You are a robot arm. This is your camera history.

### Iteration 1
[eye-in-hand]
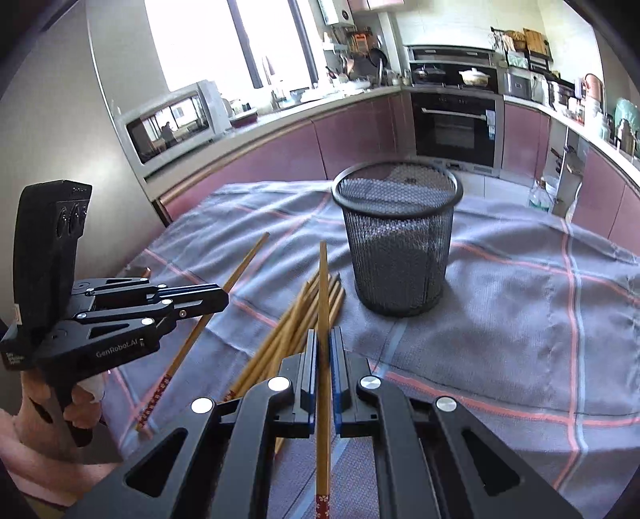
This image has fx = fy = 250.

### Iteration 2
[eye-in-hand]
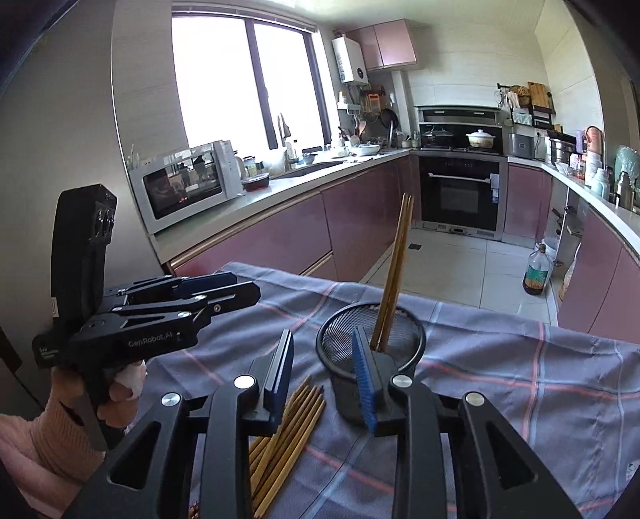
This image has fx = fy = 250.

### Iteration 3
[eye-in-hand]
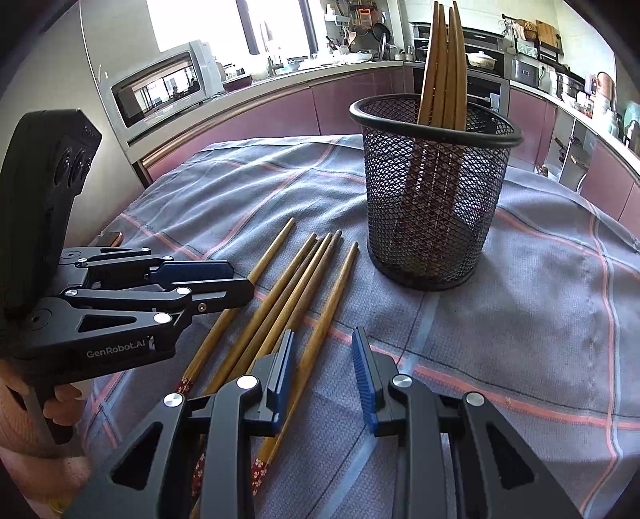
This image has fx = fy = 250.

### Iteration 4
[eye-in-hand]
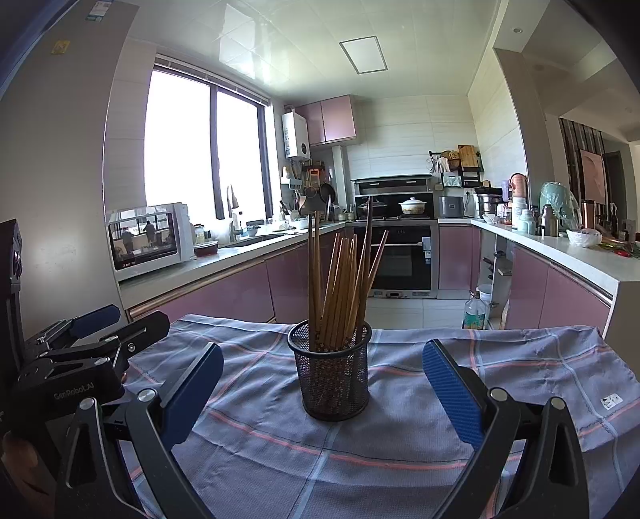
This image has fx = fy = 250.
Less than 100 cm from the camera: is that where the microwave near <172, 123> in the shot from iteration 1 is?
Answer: yes
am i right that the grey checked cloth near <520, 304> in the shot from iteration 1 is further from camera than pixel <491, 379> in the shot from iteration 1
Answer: yes
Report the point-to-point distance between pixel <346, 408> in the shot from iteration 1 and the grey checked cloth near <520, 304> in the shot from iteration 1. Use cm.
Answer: 19.2
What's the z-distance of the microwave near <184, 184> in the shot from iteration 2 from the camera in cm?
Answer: 73.6
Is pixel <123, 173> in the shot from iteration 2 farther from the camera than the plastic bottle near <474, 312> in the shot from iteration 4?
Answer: no
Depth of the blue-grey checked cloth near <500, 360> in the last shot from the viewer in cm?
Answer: 27.3
